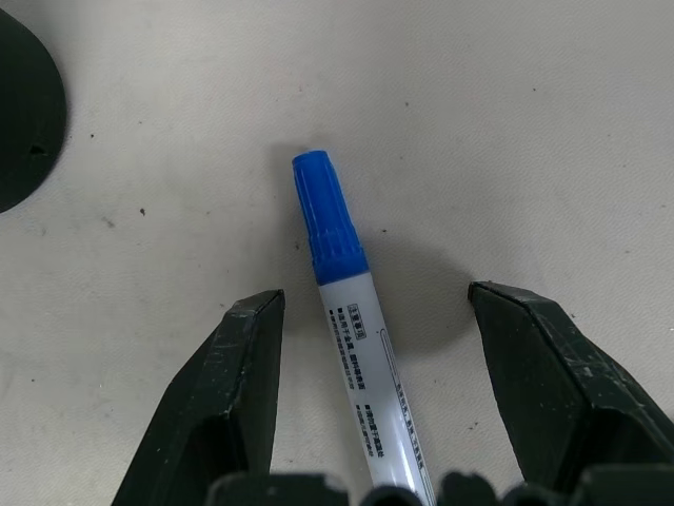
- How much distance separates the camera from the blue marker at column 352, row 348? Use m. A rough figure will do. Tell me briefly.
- Looks like 0.10 meters.
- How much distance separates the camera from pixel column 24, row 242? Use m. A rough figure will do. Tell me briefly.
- Looks like 0.12 meters.
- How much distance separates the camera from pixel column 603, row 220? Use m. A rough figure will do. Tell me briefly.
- Looks like 0.11 meters.
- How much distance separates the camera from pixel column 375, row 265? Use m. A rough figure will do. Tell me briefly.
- Looks like 0.12 meters.
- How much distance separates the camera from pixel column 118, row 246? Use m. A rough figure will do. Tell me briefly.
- Looks like 0.12 meters.
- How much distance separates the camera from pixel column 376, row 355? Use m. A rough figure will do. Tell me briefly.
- Looks like 0.10 meters.
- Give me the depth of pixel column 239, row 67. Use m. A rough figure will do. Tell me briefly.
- About 0.12 meters.
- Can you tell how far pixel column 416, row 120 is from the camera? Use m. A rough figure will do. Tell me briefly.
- Maybe 0.12 meters.
